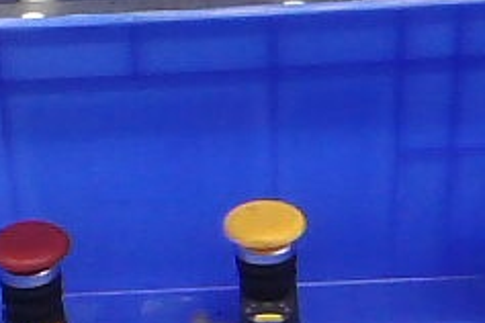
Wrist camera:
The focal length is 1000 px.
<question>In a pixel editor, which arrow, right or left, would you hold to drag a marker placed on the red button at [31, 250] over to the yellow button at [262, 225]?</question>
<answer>right</answer>
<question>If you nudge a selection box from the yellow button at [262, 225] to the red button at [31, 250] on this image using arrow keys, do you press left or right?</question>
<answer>left</answer>
